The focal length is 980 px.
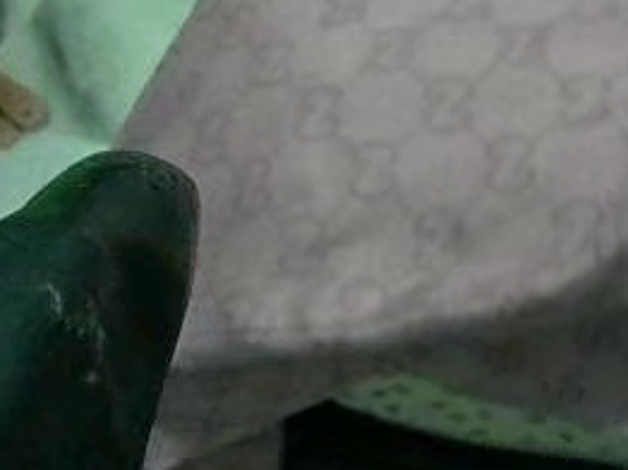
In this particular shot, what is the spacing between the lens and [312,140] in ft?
0.807

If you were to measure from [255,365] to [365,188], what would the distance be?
52mm

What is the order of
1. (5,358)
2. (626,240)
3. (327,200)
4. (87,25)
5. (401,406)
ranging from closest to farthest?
(5,358), (626,240), (327,200), (401,406), (87,25)

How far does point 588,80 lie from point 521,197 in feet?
0.112

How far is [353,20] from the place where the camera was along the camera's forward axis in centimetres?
25.5

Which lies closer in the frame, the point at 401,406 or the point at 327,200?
the point at 327,200

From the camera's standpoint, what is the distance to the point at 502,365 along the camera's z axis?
0.242m

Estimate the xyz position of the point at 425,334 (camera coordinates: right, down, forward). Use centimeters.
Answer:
(2.6, 2.3, 22.3)

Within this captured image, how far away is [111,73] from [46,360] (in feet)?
2.621

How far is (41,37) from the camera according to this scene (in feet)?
2.871

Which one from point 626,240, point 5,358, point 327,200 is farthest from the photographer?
point 327,200

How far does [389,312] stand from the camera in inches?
8.92

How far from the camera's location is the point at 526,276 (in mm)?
216

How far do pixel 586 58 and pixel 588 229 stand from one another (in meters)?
0.044

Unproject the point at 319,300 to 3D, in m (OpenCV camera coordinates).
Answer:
(0.002, 0.015, 0.234)

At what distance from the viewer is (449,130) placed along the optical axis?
23.3 cm

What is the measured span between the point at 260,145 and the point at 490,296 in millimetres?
74

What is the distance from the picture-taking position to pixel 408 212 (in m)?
0.231

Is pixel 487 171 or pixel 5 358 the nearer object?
pixel 5 358

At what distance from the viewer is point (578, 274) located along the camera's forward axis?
0.686 ft

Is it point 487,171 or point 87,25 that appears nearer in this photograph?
point 487,171

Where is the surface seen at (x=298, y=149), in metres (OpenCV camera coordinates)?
(-0.003, -0.022, 0.247)

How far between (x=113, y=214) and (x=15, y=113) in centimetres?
79.0
